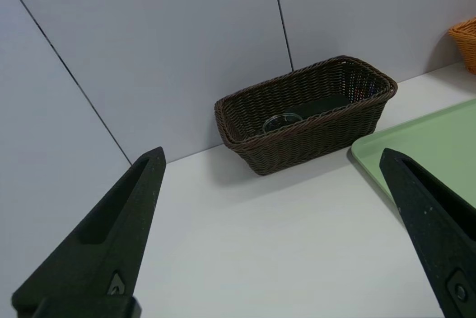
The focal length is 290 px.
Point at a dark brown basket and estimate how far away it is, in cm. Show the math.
Location: (278, 149)
Edge pixels: (224, 143), (395, 82)
Size in pixels = √((395 - 224)² + (143 - 82)²) = 182 px
True size ≈ 28.8 cm
Depth = focal length · true size / size in pixels = 290 · 28.8 / 182 = 45.9 cm
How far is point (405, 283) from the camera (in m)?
0.315
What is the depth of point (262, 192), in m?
0.500
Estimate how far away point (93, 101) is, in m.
0.559
